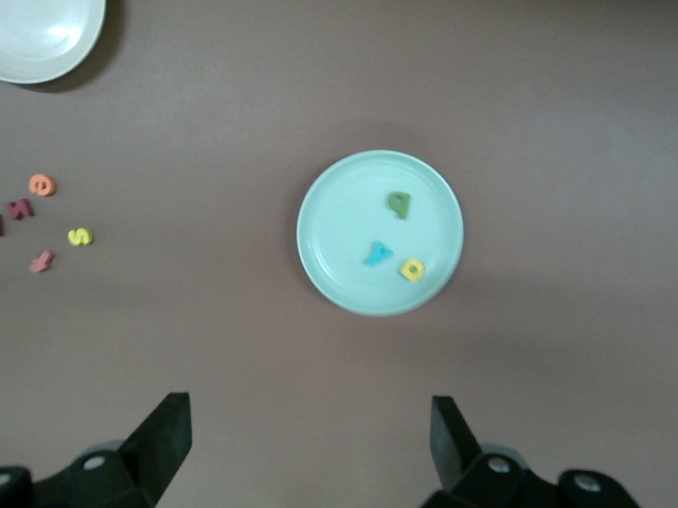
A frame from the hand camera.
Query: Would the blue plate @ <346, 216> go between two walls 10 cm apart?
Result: no
